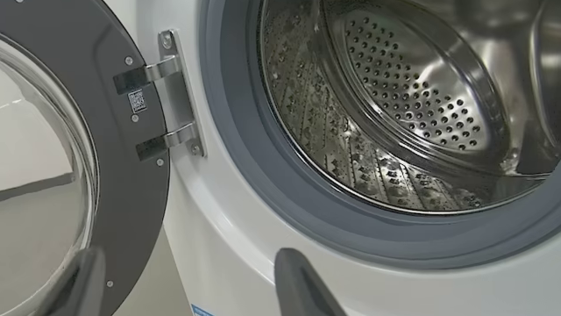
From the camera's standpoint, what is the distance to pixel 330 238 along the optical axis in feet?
1.38

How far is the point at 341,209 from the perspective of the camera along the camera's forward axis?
44.0 centimetres

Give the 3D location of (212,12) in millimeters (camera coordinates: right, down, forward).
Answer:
(-59, -127, 380)

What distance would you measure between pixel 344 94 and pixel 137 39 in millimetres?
351

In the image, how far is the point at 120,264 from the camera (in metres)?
0.43

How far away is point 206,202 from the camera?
19.08 inches

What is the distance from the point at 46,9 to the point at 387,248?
353 mm

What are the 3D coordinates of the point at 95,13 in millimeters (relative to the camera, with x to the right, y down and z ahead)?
(-162, -129, 360)

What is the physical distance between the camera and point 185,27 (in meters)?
0.40

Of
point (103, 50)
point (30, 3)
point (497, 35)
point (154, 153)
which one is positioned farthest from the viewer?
point (497, 35)

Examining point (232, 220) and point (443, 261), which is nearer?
point (443, 261)

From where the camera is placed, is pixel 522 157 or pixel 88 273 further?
pixel 522 157

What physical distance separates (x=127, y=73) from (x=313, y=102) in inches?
12.58

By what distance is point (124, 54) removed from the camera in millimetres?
388

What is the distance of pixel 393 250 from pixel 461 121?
320 millimetres

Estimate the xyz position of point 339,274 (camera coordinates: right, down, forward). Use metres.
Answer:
(0.055, 0.112, 0.429)

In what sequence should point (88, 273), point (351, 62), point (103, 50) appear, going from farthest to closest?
point (351, 62)
point (103, 50)
point (88, 273)

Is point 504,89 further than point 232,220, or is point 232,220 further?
point 504,89

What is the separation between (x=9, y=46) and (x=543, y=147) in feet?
2.00

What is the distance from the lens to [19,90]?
32.7cm

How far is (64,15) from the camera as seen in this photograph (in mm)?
344

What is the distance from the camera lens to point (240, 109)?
1.420 feet

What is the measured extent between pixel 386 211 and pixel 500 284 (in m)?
0.12
